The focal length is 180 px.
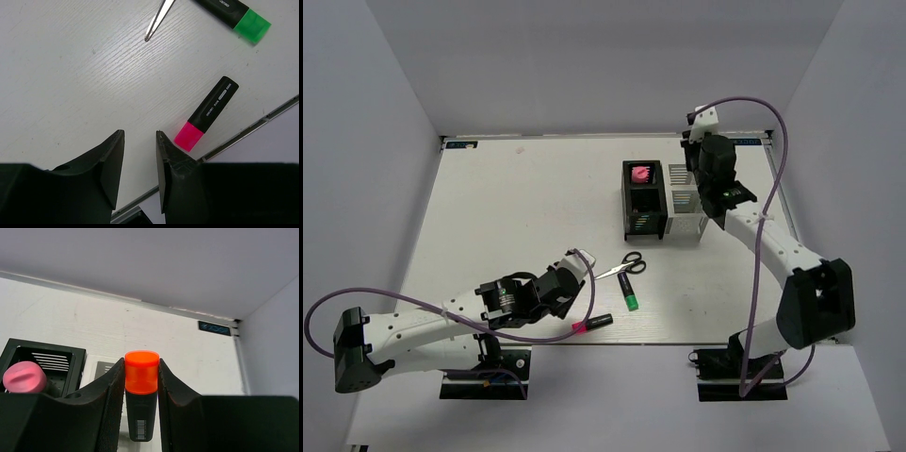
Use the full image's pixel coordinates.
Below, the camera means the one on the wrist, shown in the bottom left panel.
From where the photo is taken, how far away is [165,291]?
513mm

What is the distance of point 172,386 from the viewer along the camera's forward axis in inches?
3.52

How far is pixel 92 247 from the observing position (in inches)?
15.94

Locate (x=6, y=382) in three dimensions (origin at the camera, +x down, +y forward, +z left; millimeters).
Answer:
(46, 212, 167)

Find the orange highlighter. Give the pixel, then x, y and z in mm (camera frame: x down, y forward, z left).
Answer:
(141, 400), at (44, 140, 6)

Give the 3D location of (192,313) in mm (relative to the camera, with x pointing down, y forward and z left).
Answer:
(-88, 559, -131)

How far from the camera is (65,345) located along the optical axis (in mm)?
409

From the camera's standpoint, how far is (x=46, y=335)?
0.409m

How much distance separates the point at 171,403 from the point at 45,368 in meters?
0.327

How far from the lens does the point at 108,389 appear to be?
86mm

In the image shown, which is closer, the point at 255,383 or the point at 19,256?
the point at 19,256

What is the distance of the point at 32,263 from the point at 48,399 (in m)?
0.530

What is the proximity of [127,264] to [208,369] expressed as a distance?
33.2cm

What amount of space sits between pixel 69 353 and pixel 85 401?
0.752 feet

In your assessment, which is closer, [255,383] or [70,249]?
[70,249]

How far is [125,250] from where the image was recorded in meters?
0.408

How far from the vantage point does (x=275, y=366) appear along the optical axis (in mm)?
454

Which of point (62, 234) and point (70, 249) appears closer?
point (62, 234)
